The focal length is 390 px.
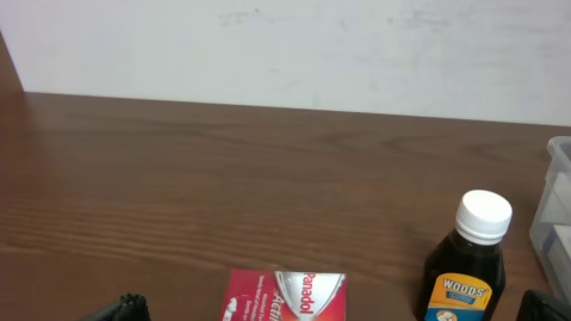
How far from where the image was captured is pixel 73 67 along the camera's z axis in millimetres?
667

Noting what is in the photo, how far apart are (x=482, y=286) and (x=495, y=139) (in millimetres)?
366

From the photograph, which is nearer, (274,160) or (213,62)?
(274,160)

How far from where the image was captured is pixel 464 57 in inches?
21.51

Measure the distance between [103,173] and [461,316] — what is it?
412mm

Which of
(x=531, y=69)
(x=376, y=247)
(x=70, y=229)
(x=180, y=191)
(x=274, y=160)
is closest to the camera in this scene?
(x=376, y=247)

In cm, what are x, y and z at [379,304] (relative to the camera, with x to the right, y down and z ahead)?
(7.4, 11.4, 29.5)

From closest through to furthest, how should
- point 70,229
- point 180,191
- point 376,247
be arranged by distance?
point 376,247, point 70,229, point 180,191

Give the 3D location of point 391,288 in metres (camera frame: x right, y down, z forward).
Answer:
(0.088, 0.106, 0.309)

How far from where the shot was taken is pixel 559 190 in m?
0.302

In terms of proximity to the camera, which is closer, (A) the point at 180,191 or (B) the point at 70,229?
(B) the point at 70,229

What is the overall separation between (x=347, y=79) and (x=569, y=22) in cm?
31.5

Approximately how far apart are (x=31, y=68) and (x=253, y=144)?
0.424 metres

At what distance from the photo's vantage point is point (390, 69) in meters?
0.575

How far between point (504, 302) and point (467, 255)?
10.4 cm

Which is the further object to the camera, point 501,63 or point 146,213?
point 501,63

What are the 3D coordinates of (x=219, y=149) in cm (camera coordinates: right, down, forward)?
(-8.4, -1.3, 51.8)

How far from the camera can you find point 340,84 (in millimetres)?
600

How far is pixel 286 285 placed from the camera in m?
0.274

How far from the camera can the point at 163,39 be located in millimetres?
617

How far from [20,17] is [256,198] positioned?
1.655 ft

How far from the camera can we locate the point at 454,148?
20.07 inches

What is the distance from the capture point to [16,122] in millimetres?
599
